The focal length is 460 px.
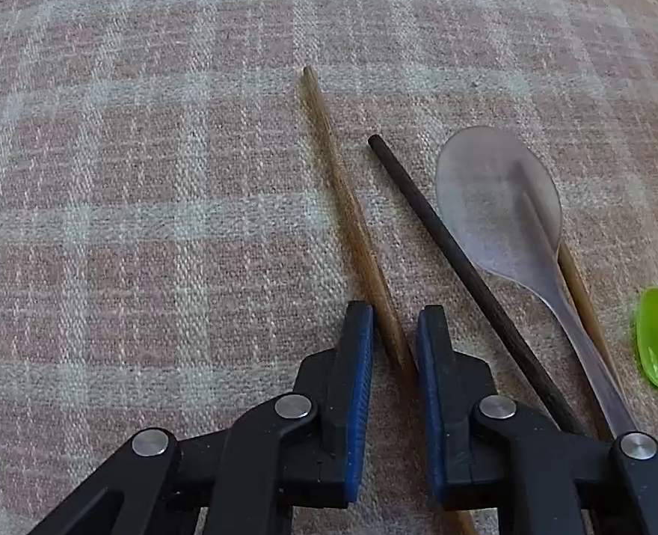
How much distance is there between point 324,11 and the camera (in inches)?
6.17

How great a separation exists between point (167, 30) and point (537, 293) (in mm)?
160

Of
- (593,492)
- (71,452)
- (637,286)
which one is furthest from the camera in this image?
(637,286)

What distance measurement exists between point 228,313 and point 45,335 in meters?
0.059

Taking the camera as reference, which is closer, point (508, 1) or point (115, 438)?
point (115, 438)

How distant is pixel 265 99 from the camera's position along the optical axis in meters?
0.144

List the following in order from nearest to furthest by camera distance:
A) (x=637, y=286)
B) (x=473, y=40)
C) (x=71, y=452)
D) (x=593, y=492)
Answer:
(x=593, y=492) < (x=71, y=452) < (x=637, y=286) < (x=473, y=40)

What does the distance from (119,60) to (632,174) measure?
0.198 m

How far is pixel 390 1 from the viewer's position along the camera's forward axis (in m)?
0.161

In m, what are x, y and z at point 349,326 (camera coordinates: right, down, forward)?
(0.005, 0.014, 0.111)

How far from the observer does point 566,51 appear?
161 mm

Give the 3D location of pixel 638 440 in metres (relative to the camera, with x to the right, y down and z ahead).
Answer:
(0.051, 0.032, 0.062)

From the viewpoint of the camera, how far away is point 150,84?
0.143m

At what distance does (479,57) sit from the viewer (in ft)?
0.511

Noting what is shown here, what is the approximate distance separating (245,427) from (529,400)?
0.273 feet

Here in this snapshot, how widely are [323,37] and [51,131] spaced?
0.105 m

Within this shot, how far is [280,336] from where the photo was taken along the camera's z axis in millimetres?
124

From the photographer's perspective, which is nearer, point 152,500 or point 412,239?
point 152,500

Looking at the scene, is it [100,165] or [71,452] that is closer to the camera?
[71,452]

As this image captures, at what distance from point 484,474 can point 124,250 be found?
0.364 ft

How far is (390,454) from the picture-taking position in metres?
0.116

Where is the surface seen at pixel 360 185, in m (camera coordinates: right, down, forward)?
(0.009, -0.025, 0.138)

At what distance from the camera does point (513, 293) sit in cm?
13.1
